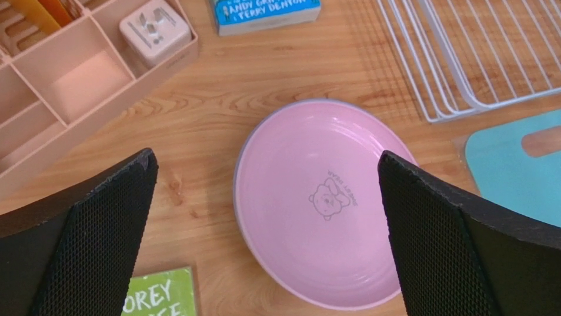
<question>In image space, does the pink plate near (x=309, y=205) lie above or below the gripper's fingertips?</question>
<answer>below</answer>
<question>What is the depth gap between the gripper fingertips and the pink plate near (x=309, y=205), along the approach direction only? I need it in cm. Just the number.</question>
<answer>9.3</answer>
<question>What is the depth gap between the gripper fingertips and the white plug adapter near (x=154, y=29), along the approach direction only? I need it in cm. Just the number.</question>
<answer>23.4</answer>
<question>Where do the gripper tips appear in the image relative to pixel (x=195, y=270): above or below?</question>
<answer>above</answer>
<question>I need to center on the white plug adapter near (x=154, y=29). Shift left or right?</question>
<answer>left</answer>
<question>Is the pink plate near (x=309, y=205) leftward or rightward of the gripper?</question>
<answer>right</answer>
